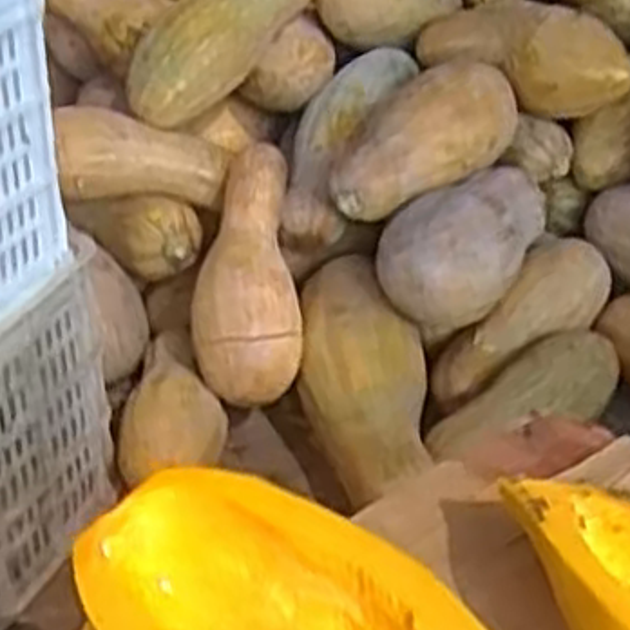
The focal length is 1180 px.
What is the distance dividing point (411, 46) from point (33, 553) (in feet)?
2.457

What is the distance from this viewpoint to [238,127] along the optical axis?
1498mm

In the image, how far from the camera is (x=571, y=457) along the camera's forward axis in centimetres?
74.6

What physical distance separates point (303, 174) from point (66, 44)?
398 millimetres

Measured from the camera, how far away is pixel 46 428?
109.7cm

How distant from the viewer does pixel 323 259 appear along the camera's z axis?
1.402 m

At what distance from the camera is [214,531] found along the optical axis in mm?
600

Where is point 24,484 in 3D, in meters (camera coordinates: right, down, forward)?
(-0.268, 0.156, 1.093)

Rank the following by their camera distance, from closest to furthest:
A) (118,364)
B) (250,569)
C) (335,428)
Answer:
(250,569)
(335,428)
(118,364)

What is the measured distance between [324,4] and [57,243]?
531 millimetres

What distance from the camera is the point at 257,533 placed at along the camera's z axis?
59.6 centimetres

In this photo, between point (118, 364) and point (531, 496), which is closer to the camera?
point (531, 496)

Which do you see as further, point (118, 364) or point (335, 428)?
point (118, 364)

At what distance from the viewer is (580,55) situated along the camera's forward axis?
1342 millimetres

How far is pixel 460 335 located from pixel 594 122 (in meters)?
0.330

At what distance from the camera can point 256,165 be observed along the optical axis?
1301 mm

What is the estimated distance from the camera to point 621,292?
1.383 meters

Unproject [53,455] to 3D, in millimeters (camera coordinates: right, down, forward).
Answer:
(-247, 132, 1118)

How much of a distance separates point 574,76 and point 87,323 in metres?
0.631

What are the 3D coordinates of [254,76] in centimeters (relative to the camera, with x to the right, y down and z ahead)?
(-7.3, -29.0, 141.9)

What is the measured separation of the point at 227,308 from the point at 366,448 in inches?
7.93

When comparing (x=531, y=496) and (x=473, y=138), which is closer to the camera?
(x=531, y=496)

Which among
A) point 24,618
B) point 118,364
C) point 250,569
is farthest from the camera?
point 118,364
